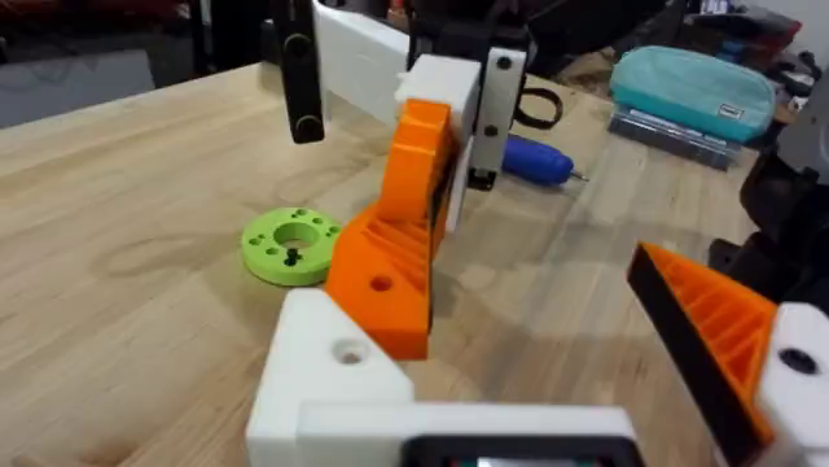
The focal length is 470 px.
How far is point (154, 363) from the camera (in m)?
0.308
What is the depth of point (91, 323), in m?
0.324
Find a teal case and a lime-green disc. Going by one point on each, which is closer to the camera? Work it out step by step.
Teal case: at (694, 90), depth ≈ 72.7 cm
Lime-green disc: at (289, 239), depth ≈ 42.1 cm
Comparison: 42.1 < 72.7
Answer: lime-green disc
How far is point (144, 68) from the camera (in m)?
1.413
